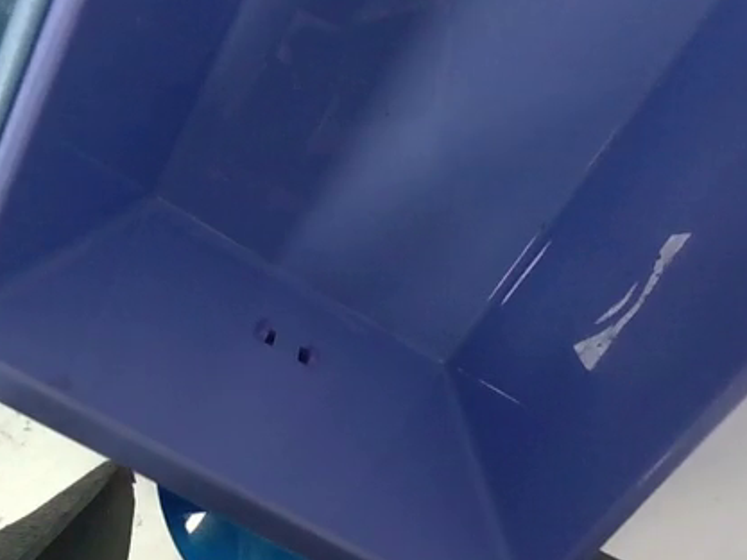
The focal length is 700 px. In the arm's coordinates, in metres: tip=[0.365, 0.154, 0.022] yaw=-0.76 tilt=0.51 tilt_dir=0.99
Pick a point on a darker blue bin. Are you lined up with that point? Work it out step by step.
Darker blue bin: pixel (398, 251)
Going straight down, the gripper lands at: (280, 459)
Offset right in the picture ≈ 0.024 m
Offset up in the picture ≈ 0.047 m
Picture right, in the arm's axes = (cos(yaw), sin(yaw)) = (cos(-0.76), sin(-0.76)) = (0.725, -0.689)
Picture up, in the arm's axes = (-sin(yaw), cos(yaw)) = (0.689, 0.725)
Move = offset right * picture right + offset up * picture up = 0.024 * (0.725, -0.689) + 0.047 * (0.689, 0.725) = (0.050, 0.018) m
Target = tip + move = (0.365, 0.154) + (0.050, 0.018) = (0.415, 0.172) m
Length of the move = sqrt(0.050^2 + 0.018^2) = 0.053 m
Lined up (within 0.02 m)? 0.053 >= 0.02, so no
